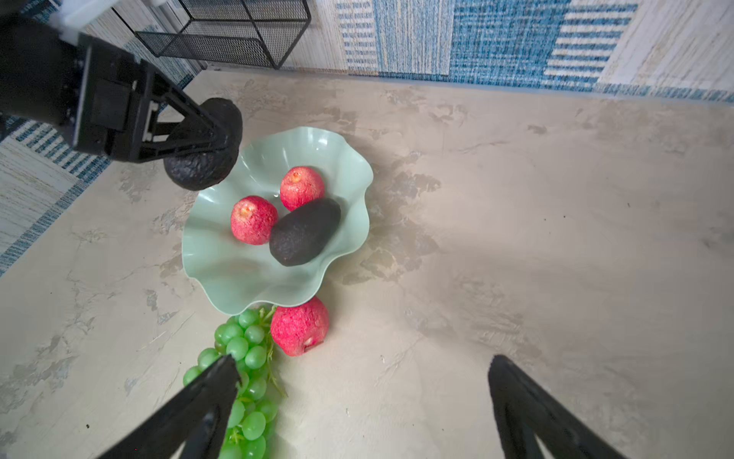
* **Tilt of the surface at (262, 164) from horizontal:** 52°
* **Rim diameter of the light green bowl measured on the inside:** 21.1 centimetres
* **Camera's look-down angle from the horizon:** 58°
